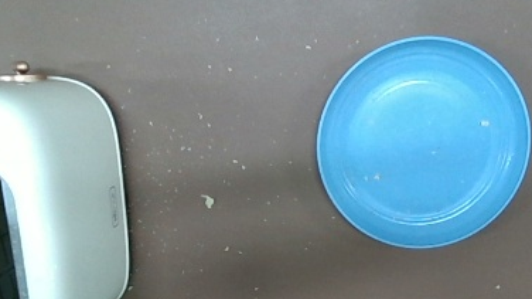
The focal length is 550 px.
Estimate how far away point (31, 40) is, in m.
0.51
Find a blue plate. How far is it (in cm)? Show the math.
Pixel: (425, 123)
Endpoints: (317, 142), (529, 142)
Size in the image = 529 - 317 = 212 px
Physical size ~ 19.8 cm
Depth = focal length * physical size / size in the image = 550 * 19.8 / 212 = 51.4 cm
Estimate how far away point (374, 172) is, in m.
0.53
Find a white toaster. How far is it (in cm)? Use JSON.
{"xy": [19, 148], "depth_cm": 37.2}
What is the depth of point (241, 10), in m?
0.50
